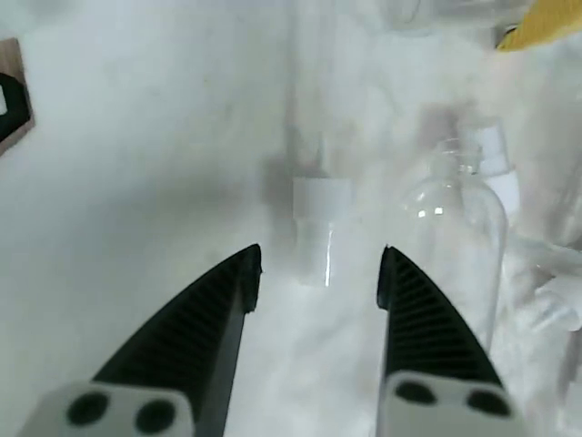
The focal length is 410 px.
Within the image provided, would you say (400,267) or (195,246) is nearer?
(400,267)

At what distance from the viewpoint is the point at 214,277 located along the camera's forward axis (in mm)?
120

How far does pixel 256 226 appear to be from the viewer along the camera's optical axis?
0.619 feet

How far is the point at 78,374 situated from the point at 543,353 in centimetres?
22.1

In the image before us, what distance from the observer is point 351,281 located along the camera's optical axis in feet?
0.649

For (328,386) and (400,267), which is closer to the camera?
(400,267)

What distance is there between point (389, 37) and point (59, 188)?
169 mm

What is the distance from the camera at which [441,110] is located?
0.213 metres

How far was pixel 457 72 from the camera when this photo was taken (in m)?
0.216

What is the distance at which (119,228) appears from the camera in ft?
0.577

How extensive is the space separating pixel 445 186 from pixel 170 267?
0.138 metres

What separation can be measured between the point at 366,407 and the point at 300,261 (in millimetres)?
76

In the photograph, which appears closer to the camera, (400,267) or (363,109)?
(400,267)

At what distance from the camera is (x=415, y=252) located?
20.5 cm

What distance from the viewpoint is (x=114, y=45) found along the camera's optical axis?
179mm

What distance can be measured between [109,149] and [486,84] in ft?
0.627

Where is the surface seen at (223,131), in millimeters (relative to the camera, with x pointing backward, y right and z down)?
(-188, -35, -40)

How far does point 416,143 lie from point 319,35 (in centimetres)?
7.1

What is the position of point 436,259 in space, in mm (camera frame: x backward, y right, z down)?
(-205, 68, 20)

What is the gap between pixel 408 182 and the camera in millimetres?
208

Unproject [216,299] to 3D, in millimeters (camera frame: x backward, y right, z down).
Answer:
(-111, -22, 22)
